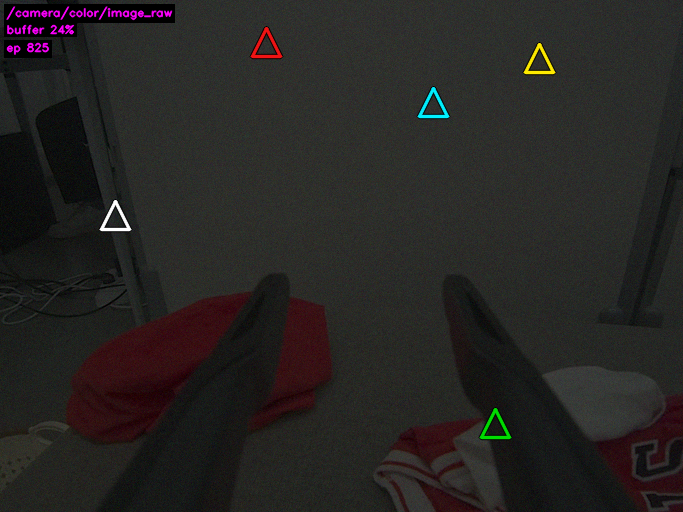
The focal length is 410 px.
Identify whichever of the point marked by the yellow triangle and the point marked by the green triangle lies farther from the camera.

point marked by the yellow triangle

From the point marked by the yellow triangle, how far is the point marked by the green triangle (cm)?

65.4

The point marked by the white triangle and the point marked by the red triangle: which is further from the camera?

point marked by the white triangle

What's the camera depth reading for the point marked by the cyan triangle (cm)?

64.0

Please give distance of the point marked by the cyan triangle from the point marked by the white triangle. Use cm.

82.4

